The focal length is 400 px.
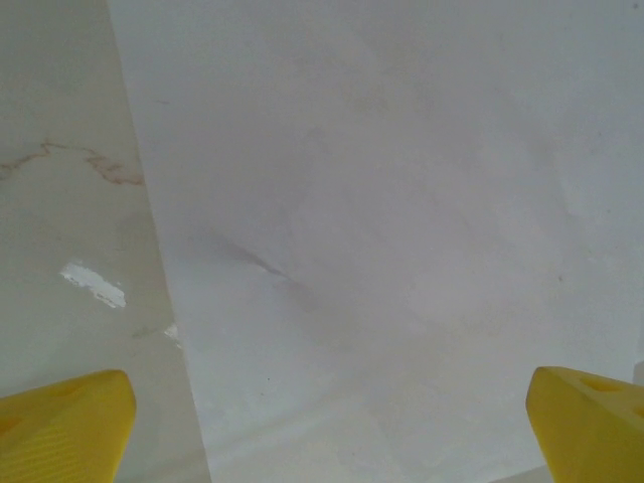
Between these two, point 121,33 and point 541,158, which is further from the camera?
point 541,158

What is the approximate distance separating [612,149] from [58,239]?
0.22 m

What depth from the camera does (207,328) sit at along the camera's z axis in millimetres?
147

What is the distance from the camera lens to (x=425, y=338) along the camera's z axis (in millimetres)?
169

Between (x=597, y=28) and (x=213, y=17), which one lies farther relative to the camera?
(x=597, y=28)

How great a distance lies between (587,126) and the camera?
6.48 inches

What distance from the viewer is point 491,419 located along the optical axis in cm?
18.6

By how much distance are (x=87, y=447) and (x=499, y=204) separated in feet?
0.52

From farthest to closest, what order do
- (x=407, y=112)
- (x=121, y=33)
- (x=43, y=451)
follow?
(x=407, y=112) → (x=121, y=33) → (x=43, y=451)

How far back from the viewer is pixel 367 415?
17.0cm

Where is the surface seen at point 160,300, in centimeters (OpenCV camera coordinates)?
(-5.8, 2.1, 14.1)

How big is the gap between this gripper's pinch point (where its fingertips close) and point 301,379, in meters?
0.07

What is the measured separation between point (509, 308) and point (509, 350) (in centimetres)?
2.1

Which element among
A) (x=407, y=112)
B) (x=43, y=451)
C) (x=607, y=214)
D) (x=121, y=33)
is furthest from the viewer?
(x=607, y=214)

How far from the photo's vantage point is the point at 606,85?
16.2cm

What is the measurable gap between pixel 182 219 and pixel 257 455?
0.333ft

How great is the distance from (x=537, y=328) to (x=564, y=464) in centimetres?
11.1

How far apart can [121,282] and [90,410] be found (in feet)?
0.21

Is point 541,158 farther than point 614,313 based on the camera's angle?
No

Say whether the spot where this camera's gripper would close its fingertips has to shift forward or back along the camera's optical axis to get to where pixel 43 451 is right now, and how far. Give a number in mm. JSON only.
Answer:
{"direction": "back", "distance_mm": 27}

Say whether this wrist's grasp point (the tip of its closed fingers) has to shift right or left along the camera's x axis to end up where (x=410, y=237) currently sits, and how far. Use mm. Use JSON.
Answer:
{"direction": "right", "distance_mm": 33}

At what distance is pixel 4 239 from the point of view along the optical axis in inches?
4.97

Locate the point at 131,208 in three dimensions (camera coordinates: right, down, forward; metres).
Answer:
(-0.064, -0.011, 0.132)

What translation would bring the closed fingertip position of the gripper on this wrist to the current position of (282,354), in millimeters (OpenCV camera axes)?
(-17, 10, 62)

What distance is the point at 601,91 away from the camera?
0.533 ft

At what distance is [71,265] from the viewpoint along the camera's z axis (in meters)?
0.13

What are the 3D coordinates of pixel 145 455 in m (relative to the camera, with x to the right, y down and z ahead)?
(-0.069, 0.083, 0.152)
